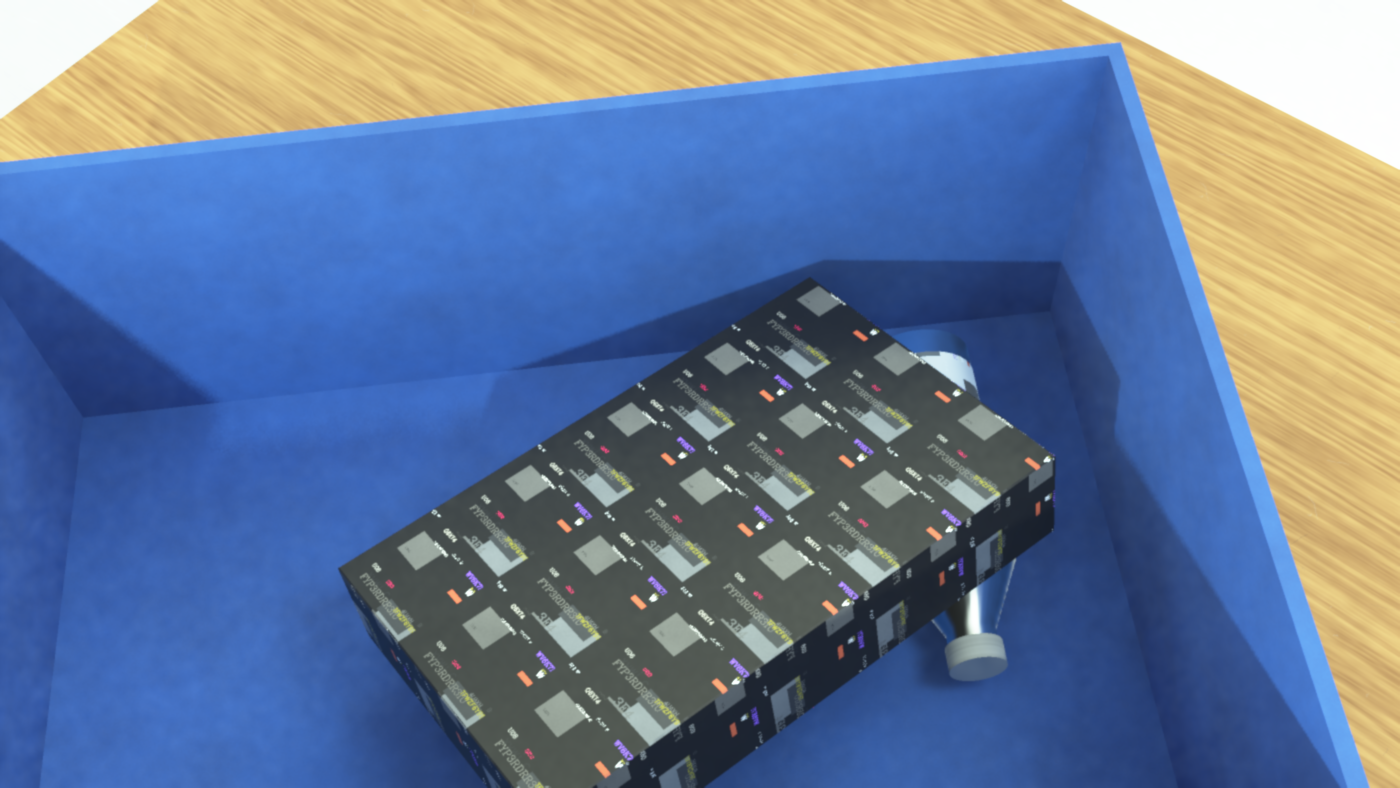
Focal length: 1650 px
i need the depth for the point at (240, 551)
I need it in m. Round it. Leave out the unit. 0.94
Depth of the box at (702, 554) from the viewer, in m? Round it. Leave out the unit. 0.79
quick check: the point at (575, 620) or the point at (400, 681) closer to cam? point at (575, 620)
